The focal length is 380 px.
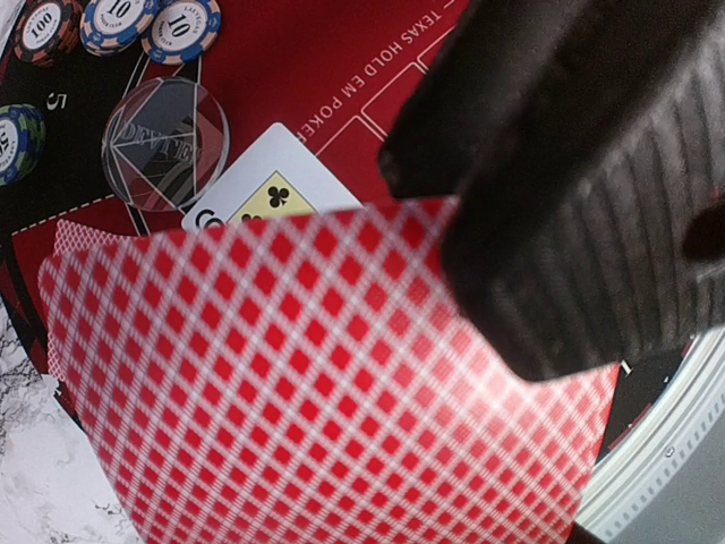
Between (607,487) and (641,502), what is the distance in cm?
6.9

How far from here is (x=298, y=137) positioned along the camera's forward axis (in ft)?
0.51

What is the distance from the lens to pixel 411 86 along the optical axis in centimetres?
15.6

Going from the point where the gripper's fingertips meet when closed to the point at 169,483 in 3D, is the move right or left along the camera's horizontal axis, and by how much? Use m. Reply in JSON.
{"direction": "left", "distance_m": 0.025}

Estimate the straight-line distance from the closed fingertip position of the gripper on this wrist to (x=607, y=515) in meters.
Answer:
0.28

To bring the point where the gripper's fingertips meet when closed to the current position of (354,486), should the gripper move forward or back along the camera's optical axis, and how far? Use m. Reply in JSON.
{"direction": "back", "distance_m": 0.054}

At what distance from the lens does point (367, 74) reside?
0.15 metres

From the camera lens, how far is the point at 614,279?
0.03 m

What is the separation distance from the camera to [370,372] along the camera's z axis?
36mm

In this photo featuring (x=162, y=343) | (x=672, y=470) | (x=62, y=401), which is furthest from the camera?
(x=672, y=470)

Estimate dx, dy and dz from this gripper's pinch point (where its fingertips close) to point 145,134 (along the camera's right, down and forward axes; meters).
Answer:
(-0.099, -0.117, 0.048)

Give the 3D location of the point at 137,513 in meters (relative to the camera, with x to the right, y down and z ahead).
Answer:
(-0.031, 0.031, 0.038)

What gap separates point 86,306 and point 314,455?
0.094ft

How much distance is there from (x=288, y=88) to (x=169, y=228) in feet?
0.27

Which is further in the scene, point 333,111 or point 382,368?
point 333,111

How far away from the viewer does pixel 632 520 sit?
0.24m

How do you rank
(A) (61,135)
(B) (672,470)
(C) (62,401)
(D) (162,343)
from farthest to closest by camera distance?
(B) (672,470), (C) (62,401), (A) (61,135), (D) (162,343)

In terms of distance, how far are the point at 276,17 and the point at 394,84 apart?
64mm

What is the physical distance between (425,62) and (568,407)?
0.535 ft

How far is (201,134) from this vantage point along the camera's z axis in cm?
14.5

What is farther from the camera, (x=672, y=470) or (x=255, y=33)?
(x=672, y=470)

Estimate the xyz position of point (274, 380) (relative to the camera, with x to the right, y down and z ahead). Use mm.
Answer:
(-9, 10, 35)

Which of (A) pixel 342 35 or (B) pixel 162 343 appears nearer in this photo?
(B) pixel 162 343

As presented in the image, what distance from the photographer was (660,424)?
223 millimetres

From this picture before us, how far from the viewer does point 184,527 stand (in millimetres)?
39

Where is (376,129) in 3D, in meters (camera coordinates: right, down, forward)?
(0.003, -0.065, 0.158)

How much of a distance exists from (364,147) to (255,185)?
0.05m
